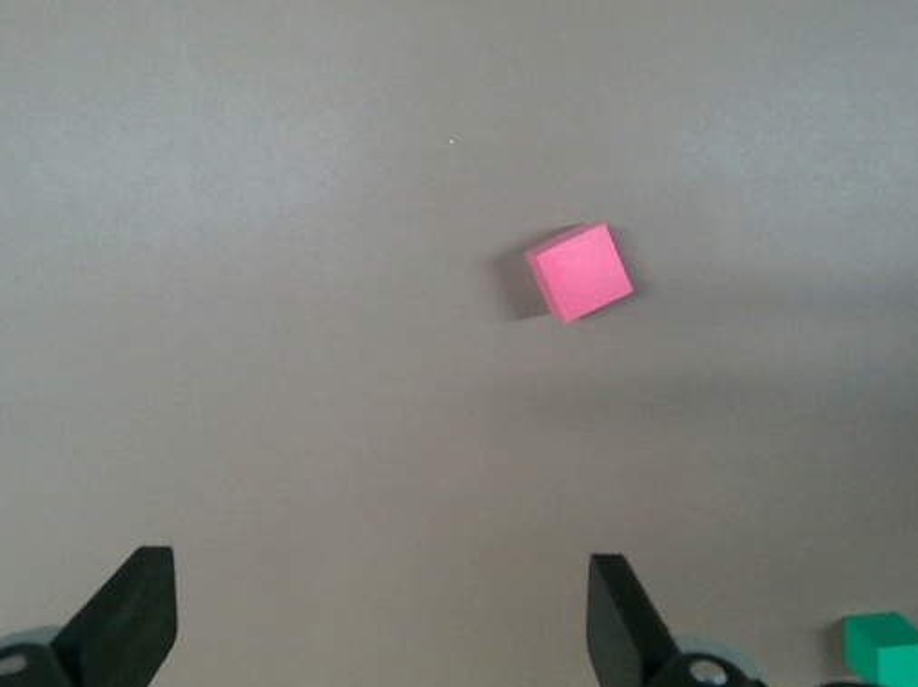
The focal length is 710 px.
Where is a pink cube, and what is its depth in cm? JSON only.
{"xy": [579, 272], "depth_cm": 54.9}
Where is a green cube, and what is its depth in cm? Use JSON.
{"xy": [889, 653], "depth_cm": 61.1}
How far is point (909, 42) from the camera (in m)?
0.582
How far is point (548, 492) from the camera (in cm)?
63.8
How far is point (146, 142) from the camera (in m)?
0.589
